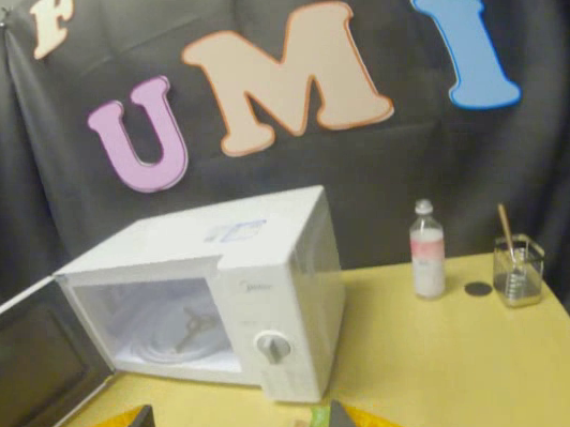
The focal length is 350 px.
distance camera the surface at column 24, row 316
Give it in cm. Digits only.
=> 38.5
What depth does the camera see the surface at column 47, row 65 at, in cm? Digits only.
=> 77.1
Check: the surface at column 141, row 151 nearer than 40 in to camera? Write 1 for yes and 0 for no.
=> 1
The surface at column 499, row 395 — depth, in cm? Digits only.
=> 30.8
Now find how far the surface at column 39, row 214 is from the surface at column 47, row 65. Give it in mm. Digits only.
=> 547
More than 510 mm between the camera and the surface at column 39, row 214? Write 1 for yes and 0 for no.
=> 1
